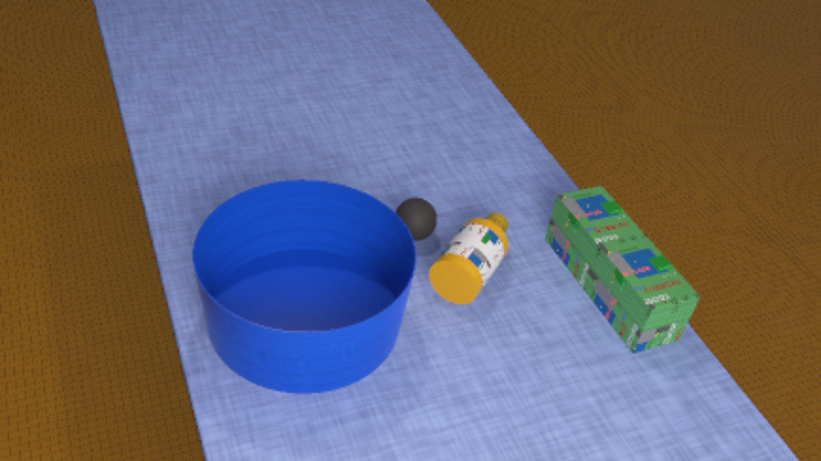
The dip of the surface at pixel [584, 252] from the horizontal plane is 90 degrees.
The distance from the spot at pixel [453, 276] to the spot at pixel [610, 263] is 0.181 metres.
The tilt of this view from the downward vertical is 49 degrees.
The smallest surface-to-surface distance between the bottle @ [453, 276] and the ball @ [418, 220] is 0.032 metres.
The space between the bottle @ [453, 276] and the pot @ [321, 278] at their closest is 0.039 metres.
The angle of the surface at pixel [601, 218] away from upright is 90 degrees.
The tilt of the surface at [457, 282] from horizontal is 90 degrees.
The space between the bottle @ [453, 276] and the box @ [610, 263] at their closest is 0.057 metres.
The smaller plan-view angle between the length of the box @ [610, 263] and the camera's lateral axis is 67 degrees.
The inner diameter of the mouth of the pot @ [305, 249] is 0.234 metres.
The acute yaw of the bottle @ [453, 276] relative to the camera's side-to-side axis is 62 degrees.
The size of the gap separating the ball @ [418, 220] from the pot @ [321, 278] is 0.059 metres.
